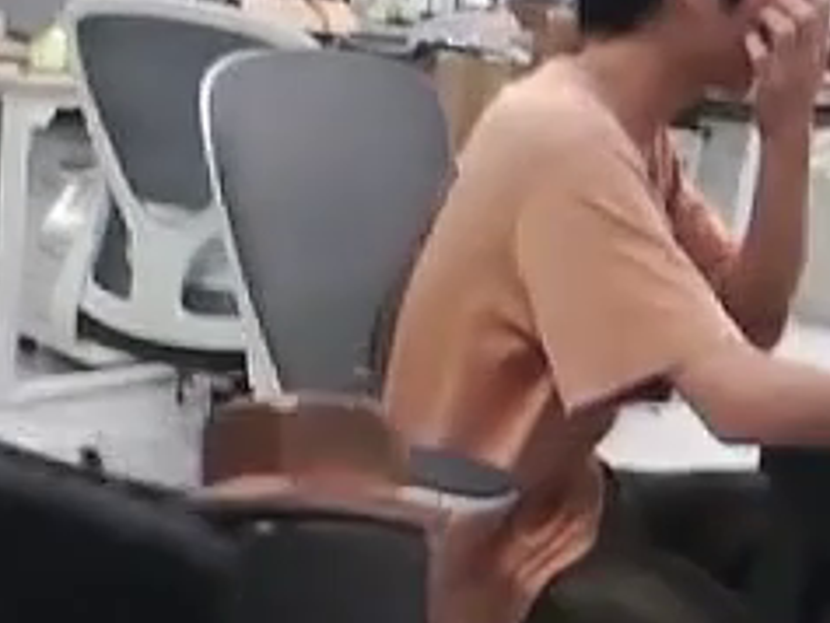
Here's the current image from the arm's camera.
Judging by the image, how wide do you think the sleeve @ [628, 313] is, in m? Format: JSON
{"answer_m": 0.14}
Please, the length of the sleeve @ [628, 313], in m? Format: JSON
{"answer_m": 0.19}
